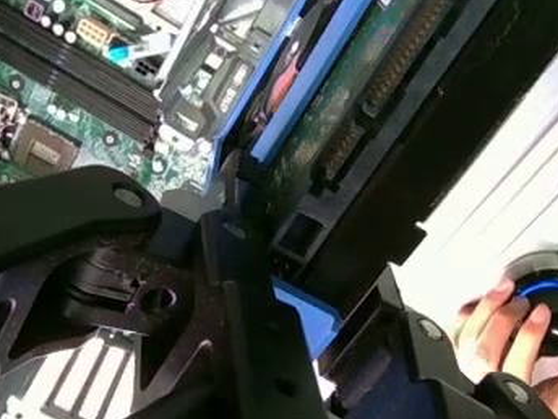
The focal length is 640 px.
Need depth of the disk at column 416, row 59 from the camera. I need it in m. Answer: 0.114
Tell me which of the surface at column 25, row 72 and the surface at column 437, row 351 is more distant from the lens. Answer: surface at column 25, row 72
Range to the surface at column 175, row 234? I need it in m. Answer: 0.116
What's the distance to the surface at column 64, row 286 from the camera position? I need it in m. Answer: 0.102
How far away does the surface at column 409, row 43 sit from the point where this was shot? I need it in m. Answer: 0.113
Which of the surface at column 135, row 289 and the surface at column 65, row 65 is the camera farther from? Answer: surface at column 65, row 65
